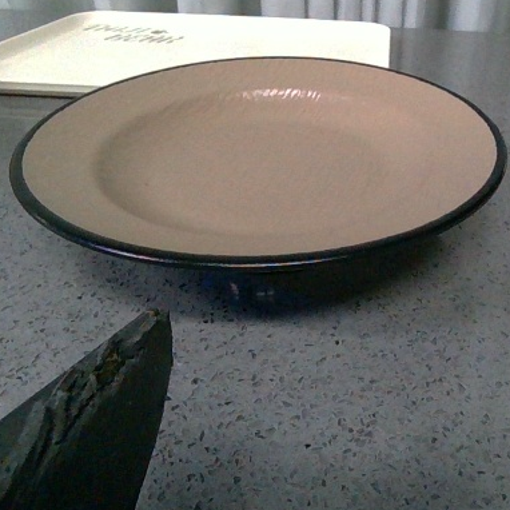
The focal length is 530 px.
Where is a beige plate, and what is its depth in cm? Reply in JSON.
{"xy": [262, 164], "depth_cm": 29.2}
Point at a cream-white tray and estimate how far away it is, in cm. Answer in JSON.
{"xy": [87, 51], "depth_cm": 55.5}
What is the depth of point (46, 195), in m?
0.199
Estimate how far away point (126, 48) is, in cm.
57.1
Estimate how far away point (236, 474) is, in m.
0.155
